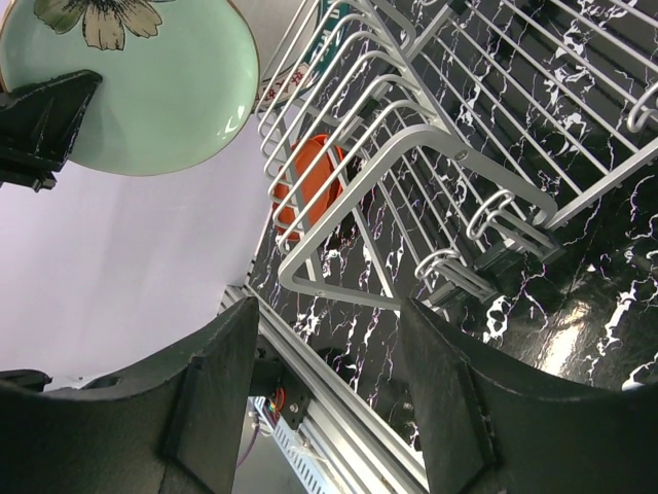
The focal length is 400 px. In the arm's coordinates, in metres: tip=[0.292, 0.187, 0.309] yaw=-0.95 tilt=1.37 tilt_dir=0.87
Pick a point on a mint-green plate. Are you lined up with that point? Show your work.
Mint-green plate: pixel (177, 61)
Going straight down, the gripper lands at: (610, 361)
Gap right in the image ~ -0.171 m
Gap up in the image ~ 0.245 m
Image right, in the arm's axes = (cos(yaw), sin(yaw)) = (cos(-0.95), sin(-0.95)) = (0.582, -0.813)
Image up, in the arm's axes = (-sin(yaw), cos(yaw)) = (0.813, 0.582)
Move = gap right * image right + gap up * image up = -0.171 * (0.582, -0.813) + 0.245 * (0.813, 0.582) = (0.100, 0.282) m
Goal = tip + move = (0.292, 0.187) + (0.100, 0.282) = (0.392, 0.469) m
Length of the move = sqrt(0.100**2 + 0.282**2) = 0.299 m
Lined up (within 0.02 m)? 0.299 >= 0.02, so no
